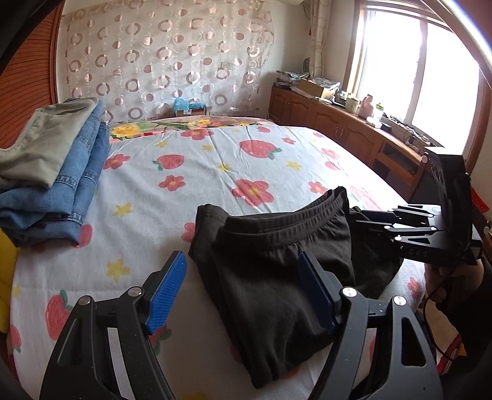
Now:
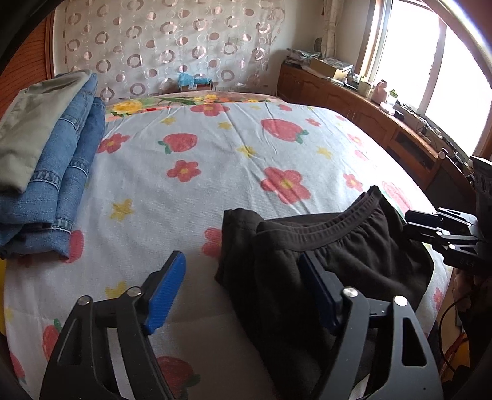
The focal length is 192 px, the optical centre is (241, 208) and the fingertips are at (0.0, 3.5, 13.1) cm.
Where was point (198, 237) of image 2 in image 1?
[180, 228]
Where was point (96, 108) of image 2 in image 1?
[102, 131]
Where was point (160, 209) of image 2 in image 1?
[152, 209]
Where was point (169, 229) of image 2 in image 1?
[159, 223]
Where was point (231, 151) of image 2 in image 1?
[210, 168]
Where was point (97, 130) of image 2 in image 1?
[103, 149]
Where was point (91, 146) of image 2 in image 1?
[99, 162]
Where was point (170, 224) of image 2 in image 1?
[159, 219]
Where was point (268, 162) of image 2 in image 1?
[240, 175]
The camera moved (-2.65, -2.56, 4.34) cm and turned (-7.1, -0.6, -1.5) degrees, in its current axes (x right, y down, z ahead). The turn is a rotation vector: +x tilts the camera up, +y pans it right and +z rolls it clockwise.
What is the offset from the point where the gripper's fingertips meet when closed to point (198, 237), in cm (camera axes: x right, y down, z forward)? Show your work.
Same point in image 1: (180, 228)
Lens distortion: small
Without the rotation = (180, 228) rotated by (7.1, 0.6, 1.5) degrees = (182, 203)
Disparity in y = 203 - 237 = -34 px
Pixels from centre = 203 - 208 = -5 px
Depth = (focal length × move down - pixels from centre × move ahead) / disparity = (192 × (-2.56) - (-5) × 4.34) / (-34) = (-491.52 - (-21.7)) / (-34) = -469.82 / (-34) = 13.8 cm
Right of the camera = (x - centre x) × depth / focal length = (198 - 241) × 13.8 / 192 = -3.1 cm
Down from the camera = (y - centre y) × depth / focal length = (237 - 208) × 13.8 / 192 = 2.1 cm
From the fingertips = (right, down, depth) - fingertips = (-3.1, 2.1, 13.8) - (0.0, 3.5, 13.1) = (-3.1, -1.4, 0.7) cm
Between the fingers? maybe
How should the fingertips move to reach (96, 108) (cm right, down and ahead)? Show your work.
Same point in image 1: (102, 131)
Lens distortion: too large to triangulate
Depth by eye ≈ 18.1 cm
Right of the camera ≈ -20.1 cm
Down from the camera ≈ -13.9 cm
From the fingertips = (right, down, depth) - fingertips = (-20.1, -13.9, 18.1) - (0.0, 3.5, 13.1) = (-20.1, -17.4, 5.0) cm
Between the fingers? no
